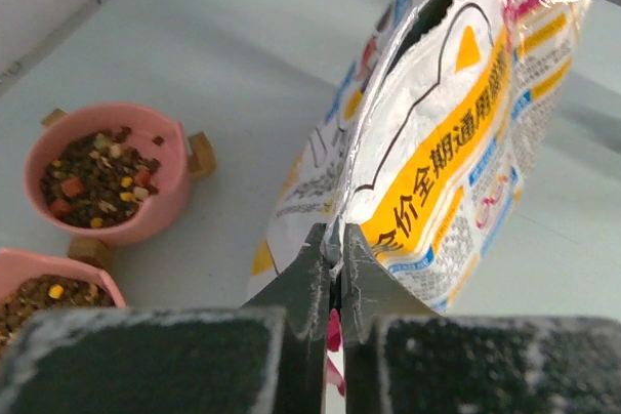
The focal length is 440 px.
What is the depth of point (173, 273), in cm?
38.9
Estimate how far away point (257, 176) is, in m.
0.446
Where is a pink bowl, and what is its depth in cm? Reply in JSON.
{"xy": [102, 116], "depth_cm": 40.2}
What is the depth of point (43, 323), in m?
0.034
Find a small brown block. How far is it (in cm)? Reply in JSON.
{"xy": [203, 161], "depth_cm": 41.5}
